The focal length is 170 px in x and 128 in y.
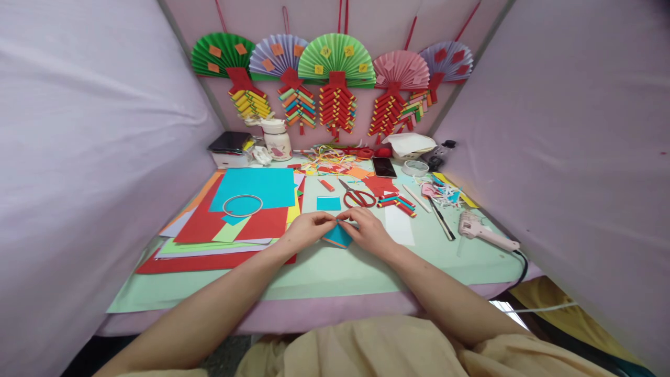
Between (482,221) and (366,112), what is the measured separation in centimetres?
55.4

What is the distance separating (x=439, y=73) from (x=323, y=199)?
578 millimetres

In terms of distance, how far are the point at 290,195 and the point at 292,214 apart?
79 mm

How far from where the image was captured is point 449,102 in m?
0.577

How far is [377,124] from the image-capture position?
602 mm

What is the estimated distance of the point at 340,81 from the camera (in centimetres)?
45.3

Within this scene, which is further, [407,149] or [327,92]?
[407,149]

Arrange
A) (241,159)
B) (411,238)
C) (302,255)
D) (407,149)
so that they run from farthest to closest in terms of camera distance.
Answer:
1. (407,149)
2. (241,159)
3. (411,238)
4. (302,255)

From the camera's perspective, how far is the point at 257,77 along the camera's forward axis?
0.445 m

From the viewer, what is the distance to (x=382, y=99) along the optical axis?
52.9 cm

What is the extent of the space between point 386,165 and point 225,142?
61.4 centimetres

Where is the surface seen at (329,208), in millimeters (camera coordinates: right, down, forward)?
(-25, 72, 435)

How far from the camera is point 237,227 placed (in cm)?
37.0

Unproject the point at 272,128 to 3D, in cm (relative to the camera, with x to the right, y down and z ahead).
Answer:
(-20.5, -24.3, 51.7)

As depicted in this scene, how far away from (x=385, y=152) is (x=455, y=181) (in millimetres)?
274

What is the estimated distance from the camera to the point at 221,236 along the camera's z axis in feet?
1.149

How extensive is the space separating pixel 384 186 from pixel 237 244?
1.416 ft

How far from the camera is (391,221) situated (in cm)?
42.0

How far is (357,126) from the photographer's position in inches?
24.02

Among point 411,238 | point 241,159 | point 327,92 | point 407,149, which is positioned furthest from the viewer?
point 407,149

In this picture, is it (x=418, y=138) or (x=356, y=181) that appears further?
(x=418, y=138)

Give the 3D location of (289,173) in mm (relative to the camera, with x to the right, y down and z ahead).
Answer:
(-158, -63, 536)
